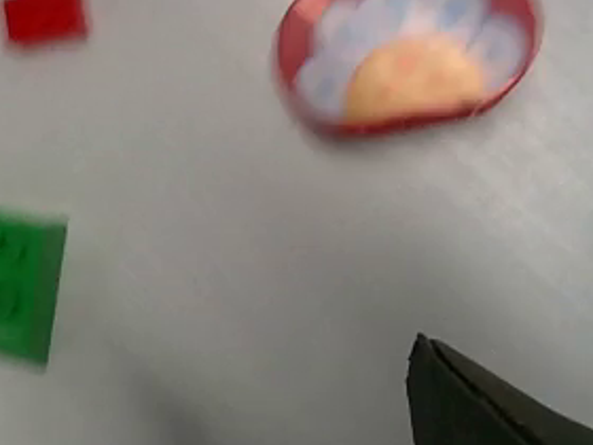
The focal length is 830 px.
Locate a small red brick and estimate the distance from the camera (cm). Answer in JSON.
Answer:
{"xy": [45, 13], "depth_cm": 24.2}

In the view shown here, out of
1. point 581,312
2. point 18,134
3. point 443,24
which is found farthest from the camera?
point 18,134

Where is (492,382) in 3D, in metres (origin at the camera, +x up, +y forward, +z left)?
(-0.023, 0.120, -0.028)

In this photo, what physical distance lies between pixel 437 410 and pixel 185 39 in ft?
0.485

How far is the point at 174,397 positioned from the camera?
248mm

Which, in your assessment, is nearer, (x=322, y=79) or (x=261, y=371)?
(x=322, y=79)

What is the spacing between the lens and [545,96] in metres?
0.231

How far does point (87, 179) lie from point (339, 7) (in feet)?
0.308

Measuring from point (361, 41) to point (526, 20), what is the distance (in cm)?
3.8

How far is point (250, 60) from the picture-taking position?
0.792 ft

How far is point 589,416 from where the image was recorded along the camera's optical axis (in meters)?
0.232

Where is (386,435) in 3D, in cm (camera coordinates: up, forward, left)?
(-6.2, 24.0, -2.6)

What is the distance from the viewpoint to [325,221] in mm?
240

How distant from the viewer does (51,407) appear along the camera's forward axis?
0.834 feet

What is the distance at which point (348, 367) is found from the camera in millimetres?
241

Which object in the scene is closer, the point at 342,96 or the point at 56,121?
the point at 342,96

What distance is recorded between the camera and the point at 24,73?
0.824 feet
